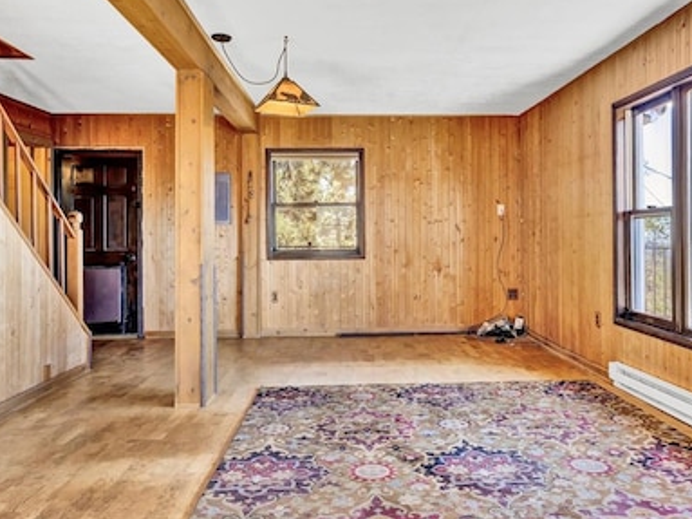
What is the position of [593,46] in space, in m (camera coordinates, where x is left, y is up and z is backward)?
(-1.87, 1.61, -3.82)

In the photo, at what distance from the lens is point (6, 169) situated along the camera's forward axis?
4.43m

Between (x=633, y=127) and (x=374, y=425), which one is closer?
(x=374, y=425)

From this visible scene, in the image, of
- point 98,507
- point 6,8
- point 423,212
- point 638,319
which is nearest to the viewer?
point 98,507

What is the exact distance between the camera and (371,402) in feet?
12.6

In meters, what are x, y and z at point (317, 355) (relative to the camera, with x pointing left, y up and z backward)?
(0.27, -0.93, -5.39)

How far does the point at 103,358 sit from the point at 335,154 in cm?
327

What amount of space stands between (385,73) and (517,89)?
4.76ft

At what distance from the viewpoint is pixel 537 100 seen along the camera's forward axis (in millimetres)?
5523

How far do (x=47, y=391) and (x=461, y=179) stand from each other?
15.2 ft

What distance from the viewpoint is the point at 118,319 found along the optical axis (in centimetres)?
649

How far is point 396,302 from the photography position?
640cm

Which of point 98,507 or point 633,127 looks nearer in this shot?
point 98,507

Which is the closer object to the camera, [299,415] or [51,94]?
[299,415]

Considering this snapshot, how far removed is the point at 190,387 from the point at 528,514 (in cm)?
239

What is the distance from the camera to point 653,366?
12.2ft

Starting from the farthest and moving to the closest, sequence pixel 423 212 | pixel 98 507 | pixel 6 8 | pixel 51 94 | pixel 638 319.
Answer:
pixel 423 212 → pixel 51 94 → pixel 638 319 → pixel 6 8 → pixel 98 507

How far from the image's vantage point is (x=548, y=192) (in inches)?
214

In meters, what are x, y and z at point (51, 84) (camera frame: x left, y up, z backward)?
(2.74, 1.65, -5.00)

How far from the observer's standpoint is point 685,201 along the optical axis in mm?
3367

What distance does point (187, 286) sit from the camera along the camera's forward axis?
383 cm

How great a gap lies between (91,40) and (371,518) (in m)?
3.60

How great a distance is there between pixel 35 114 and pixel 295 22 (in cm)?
400
